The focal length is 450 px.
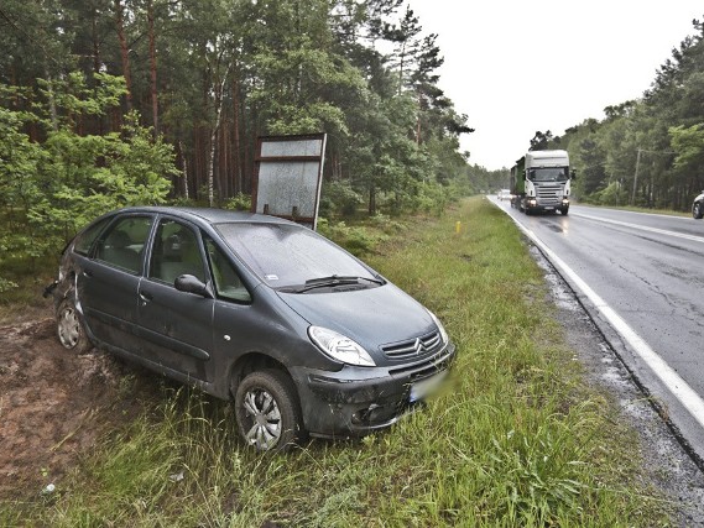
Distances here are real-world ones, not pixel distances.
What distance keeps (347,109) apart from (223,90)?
957cm

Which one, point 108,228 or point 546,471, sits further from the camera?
point 108,228

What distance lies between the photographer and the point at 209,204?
73.2 ft

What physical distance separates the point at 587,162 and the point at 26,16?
8073cm

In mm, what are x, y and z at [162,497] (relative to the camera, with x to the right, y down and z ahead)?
(-1270, 1569, 2989)

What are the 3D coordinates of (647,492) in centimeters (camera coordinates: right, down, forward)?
(166, 129, 251)

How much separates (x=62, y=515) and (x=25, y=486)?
62 centimetres

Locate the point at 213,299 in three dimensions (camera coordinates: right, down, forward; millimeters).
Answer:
(-1048, 271, 3370)

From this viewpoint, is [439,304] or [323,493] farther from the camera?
[439,304]

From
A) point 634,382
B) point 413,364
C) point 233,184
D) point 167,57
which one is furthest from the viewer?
point 233,184

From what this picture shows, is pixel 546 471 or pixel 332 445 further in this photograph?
pixel 332 445

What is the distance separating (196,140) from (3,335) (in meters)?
29.6

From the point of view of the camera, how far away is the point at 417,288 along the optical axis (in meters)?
7.17

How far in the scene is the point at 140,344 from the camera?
3892 millimetres

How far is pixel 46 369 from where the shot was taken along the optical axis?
4.40m

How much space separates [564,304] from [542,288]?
1.01m

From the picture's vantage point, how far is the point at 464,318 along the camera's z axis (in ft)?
18.2

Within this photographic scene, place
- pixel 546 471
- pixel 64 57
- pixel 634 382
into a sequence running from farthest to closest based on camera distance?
1. pixel 64 57
2. pixel 634 382
3. pixel 546 471

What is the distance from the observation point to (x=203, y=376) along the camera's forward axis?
3.46m

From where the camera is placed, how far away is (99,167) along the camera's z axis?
737 cm

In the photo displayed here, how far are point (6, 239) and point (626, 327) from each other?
811 cm

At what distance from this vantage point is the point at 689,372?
3965 millimetres

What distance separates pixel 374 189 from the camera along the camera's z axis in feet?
59.4
